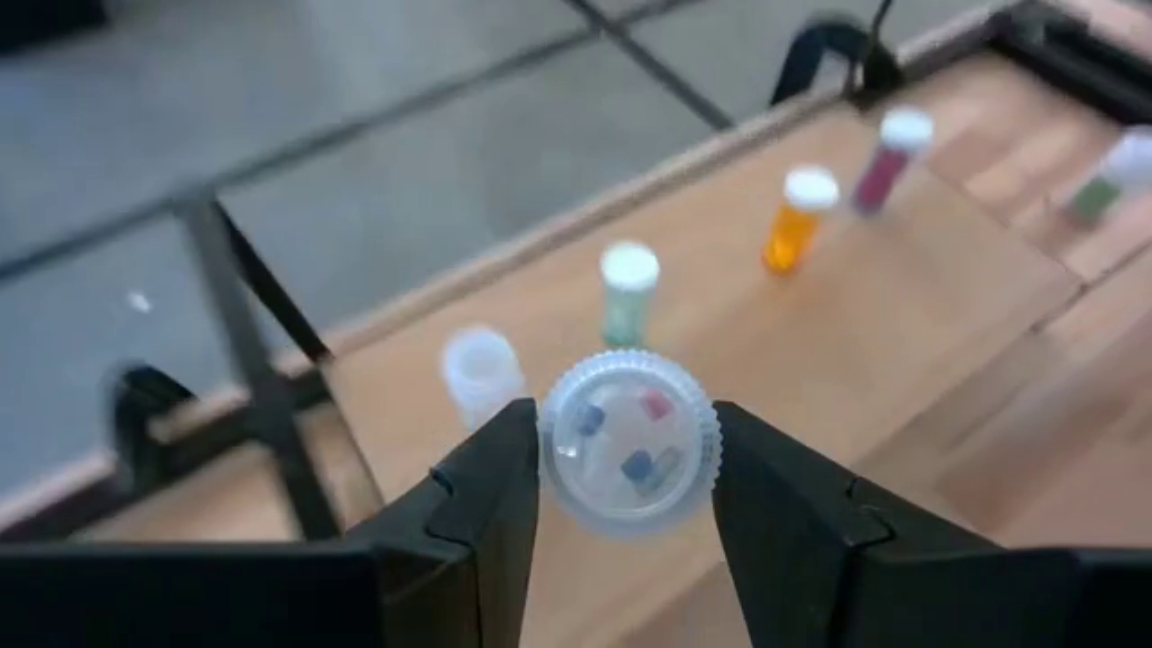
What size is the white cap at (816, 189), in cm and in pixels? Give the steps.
True size ≈ 2.7 cm
Endpoints: (785, 189), (837, 189)
Apparent size = 837 − 785 = 52 px
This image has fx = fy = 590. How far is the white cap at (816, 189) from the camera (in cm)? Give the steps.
Distance = focal length × true size / apparent size = 590 × 2.7 / 52 = 30.6 cm
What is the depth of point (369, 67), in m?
1.892
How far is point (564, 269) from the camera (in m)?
0.346
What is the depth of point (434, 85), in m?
1.848
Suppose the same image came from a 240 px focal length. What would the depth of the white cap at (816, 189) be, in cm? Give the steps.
Distance = focal length × true size / apparent size = 240 × 2.7 / 52 = 12.5 cm
